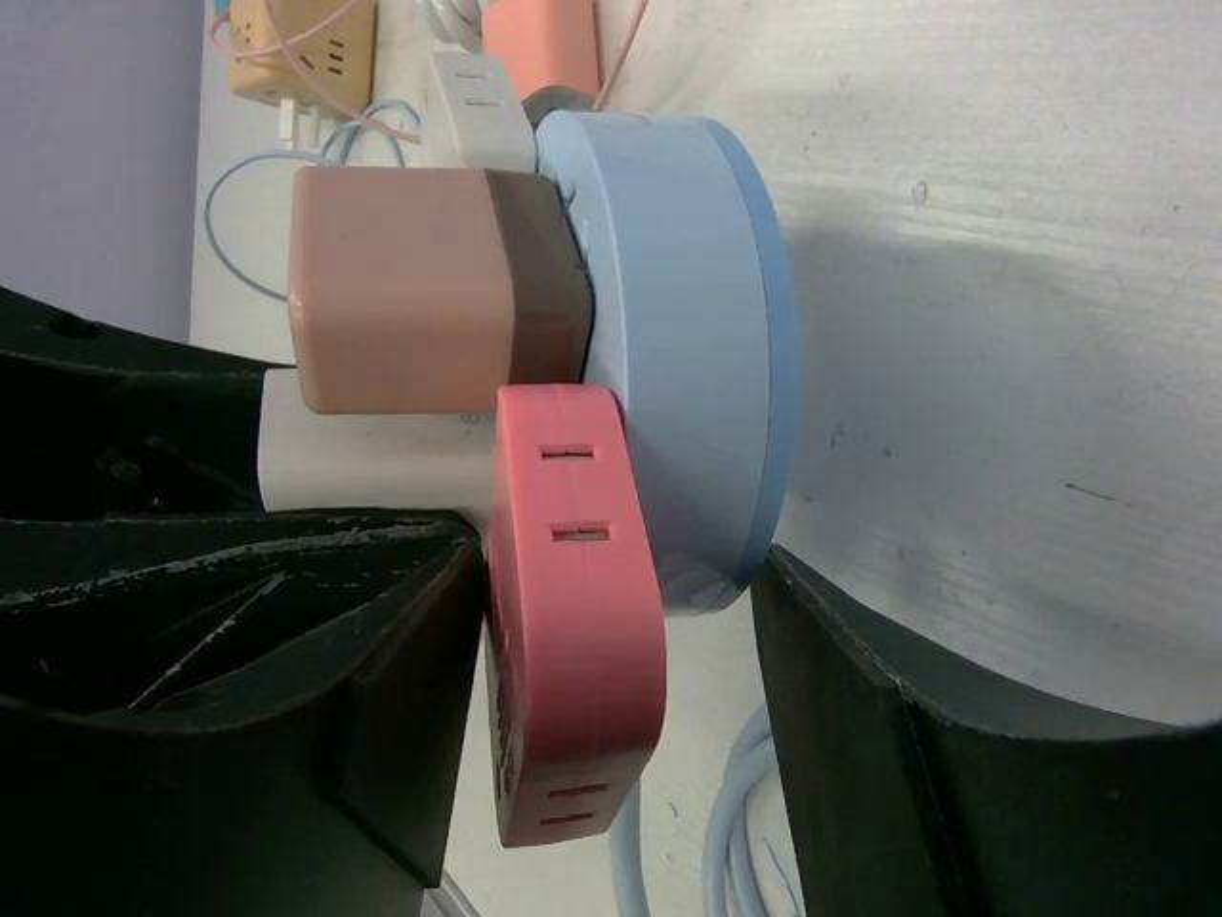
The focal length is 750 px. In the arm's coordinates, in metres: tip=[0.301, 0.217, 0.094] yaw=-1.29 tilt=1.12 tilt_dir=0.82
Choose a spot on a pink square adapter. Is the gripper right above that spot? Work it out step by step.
Pink square adapter: at (575, 629)
Going straight down, the gripper lands at: (840, 537)
Error right in the image: about 0.039 m, ignoring height (the point only appears left of the landing spot because of the viewpoint)
Error up in the image: about -0.002 m
Image right, in the arm's axes = (cos(yaw), sin(yaw)) = (cos(-1.29), sin(-1.29)) = (0.277, -0.961)
Image up, in the arm's axes = (-sin(yaw), cos(yaw)) = (0.961, 0.277)
Move = error right * image right + error up * image up = 0.039 * (0.277, -0.961) + (-0.002) * (0.961, 0.277) = (0.009, -0.038) m
New position = tip + move = (0.301, 0.217) + (0.009, -0.038) = (0.310, 0.179) m
Distance to move = sqrt(0.009^2 + (-0.038)^2) = 0.039 m
Lined up (within 0.02 m)? 0.039 >= 0.02, so no
